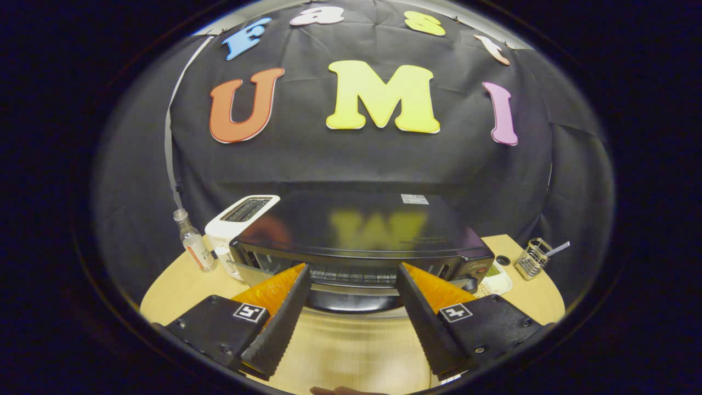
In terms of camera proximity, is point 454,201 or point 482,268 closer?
point 482,268

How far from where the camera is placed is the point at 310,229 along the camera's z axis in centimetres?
23.2

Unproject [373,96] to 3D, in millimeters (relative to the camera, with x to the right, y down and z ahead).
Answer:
(57, -378, 469)

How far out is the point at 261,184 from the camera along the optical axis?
21.29 inches

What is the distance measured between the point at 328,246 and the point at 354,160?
1.290 ft

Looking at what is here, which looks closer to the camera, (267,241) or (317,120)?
(267,241)

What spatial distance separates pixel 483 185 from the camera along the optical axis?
0.547 m

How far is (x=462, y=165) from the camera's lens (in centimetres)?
52.7

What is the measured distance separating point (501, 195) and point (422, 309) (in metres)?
0.760

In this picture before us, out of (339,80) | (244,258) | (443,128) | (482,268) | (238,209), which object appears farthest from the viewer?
(443,128)

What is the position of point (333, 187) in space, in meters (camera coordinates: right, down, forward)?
(-0.072, -0.046, 0.553)

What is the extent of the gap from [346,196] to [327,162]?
23.1 centimetres

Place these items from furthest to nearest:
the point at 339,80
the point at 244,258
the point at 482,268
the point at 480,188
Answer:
1. the point at 480,188
2. the point at 339,80
3. the point at 244,258
4. the point at 482,268

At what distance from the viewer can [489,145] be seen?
19.34 inches

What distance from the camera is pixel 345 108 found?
1.578 ft

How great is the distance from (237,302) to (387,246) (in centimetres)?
17.0

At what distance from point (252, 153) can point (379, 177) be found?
442mm

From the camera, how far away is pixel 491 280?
0.970 ft

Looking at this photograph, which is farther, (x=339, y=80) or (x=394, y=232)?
(x=339, y=80)

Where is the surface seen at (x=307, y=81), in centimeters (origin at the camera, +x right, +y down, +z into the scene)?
(-15.9, -45.1, 43.7)

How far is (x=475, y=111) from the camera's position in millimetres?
456

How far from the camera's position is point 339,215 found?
0.273 meters

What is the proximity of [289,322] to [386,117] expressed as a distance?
1.909 feet
